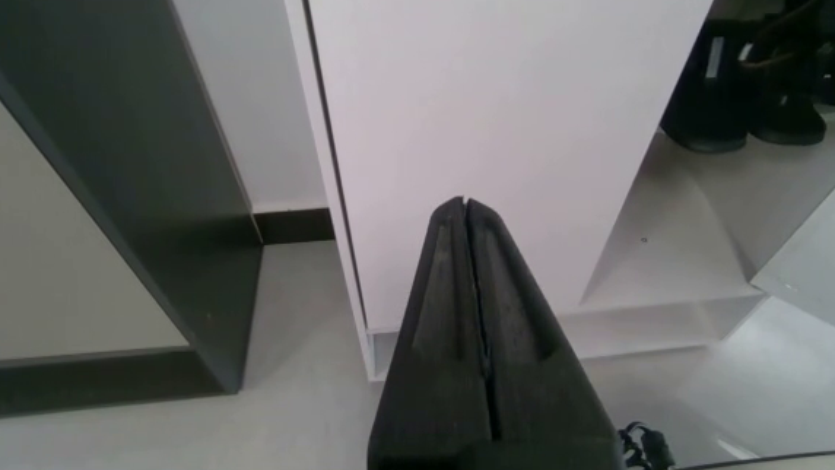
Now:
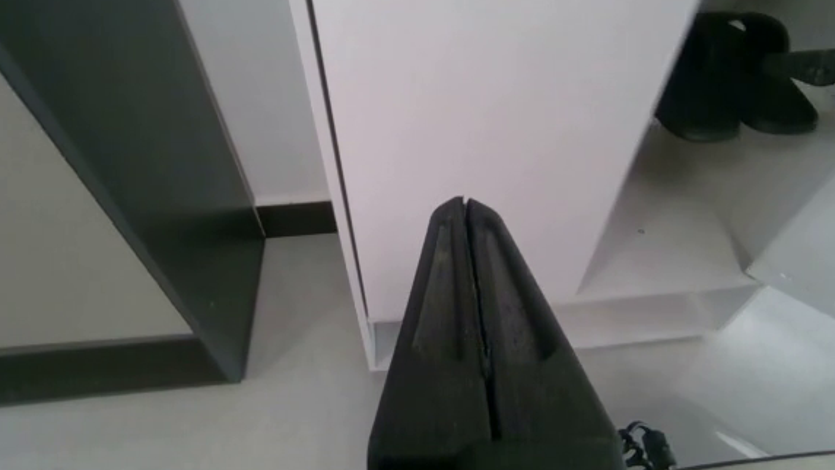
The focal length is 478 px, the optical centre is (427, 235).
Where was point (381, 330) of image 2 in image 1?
[380, 341]
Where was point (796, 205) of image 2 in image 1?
[802, 215]
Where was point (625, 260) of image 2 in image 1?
[628, 269]
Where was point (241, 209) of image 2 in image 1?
[239, 216]
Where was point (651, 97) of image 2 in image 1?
[658, 107]
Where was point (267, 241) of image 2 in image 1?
[265, 248]
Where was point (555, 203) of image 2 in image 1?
[558, 214]
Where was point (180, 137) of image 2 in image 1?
[176, 145]
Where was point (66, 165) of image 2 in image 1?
[57, 177]
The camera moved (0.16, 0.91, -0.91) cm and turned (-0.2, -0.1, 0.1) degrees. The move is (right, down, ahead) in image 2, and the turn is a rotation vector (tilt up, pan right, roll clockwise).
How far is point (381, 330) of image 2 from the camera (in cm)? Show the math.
In image 1: (380, 341)
Lens distortion: small
With the camera's turn undone = (380, 341) rotated by (0.2, 0.1, -0.1) degrees = (381, 339)
Disparity in y = 339 − 330 = 9 px, too small to triangulate
Depth by eye ≈ 64.0 cm
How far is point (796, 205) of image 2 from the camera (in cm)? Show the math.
In image 1: (802, 215)
Lens distortion: small
With the camera's turn undone = (802, 215) rotated by (0.2, 0.1, -0.1) degrees = (803, 213)
Disparity in y = 213 − 205 = 8 px, too small to triangulate
Depth by eye ≈ 51.5 cm
